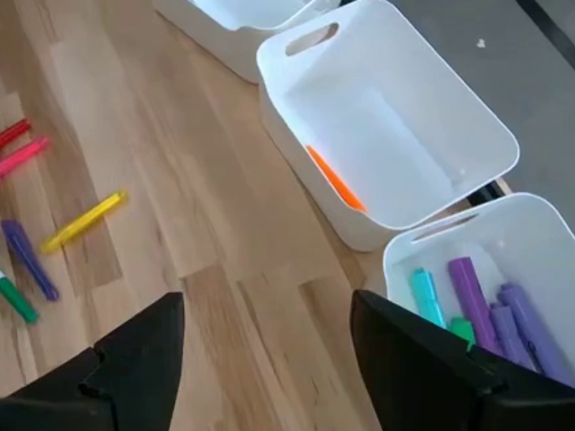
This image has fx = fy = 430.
- hey, in this photo is the blue marker at (424, 289) on the left or right side of the yellow marker at (84, 221)?
(a) right
(b) left
- (a)
- In this wrist-camera shot, is the blue marker at (424, 289) to the right or the left of the green marker at (5, 287)?
(a) left
(b) right
- (b)
- With respect to the green marker at (5, 287), does the yellow marker at (84, 221) appear down or up in the frame?
(a) down
(b) up
- (b)
- Take the blue marker at (424, 289) as the reference point: in the frame, is the yellow marker at (84, 221) up or down from it?
(a) down
(b) up
- (b)
- Moving 10 cm along the pointing direction, do the gripper's fingertips overshoot the green marker at (5, 287)?
(a) Yes
(b) No
- (b)
- Would a 12 cm advance of the gripper push its fingertips past the spot where they're even with the yellow marker at (84, 221)?
(a) No
(b) Yes
- (a)
